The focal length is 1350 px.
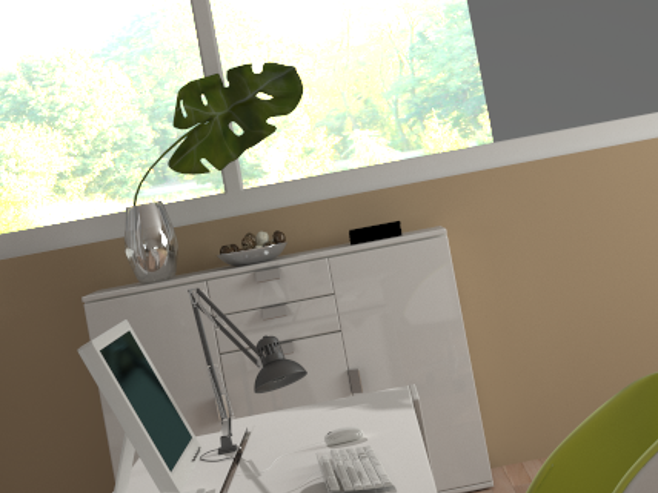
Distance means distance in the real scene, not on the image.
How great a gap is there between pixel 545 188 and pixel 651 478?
3.37 metres

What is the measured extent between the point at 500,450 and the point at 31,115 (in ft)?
8.42

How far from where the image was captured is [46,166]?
6.13 metres

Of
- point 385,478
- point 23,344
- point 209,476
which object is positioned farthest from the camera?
point 23,344

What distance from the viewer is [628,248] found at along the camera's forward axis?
19.7 feet

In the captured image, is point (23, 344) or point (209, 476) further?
point (23, 344)

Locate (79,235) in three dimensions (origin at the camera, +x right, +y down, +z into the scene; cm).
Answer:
(-111, -5, 613)

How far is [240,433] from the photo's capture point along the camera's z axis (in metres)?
4.06

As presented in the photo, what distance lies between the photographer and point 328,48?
6086mm

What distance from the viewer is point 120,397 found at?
9.89 ft

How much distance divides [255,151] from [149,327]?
967 mm

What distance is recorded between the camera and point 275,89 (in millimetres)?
5758

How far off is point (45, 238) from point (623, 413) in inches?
143

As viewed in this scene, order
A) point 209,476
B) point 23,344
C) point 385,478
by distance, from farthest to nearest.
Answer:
point 23,344 → point 209,476 → point 385,478

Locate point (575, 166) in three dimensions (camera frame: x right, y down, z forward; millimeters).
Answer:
(1102, -356, 5979)

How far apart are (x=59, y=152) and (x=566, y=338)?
2411 millimetres

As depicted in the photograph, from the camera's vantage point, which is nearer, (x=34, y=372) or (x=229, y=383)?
(x=229, y=383)

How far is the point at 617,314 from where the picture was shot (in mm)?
6017

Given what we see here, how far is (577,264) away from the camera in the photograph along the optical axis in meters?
6.01

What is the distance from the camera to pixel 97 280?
6.04 metres

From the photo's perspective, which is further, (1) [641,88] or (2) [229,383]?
(1) [641,88]

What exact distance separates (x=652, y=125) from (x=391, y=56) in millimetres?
1232

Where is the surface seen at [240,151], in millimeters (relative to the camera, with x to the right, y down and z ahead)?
(-370, -404, 5724)
